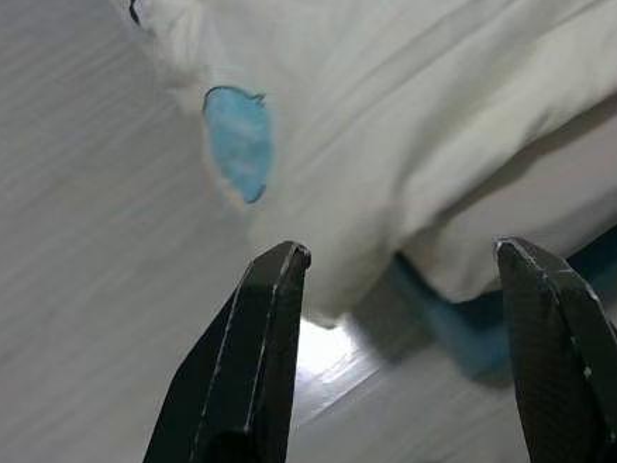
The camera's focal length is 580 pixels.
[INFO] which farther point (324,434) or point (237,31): point (324,434)
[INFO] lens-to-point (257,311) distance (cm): 8.5
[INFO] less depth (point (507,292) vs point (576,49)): point (507,292)
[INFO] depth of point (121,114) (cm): 96.8
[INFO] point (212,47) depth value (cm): 48.1
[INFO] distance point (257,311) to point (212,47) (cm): 43.5
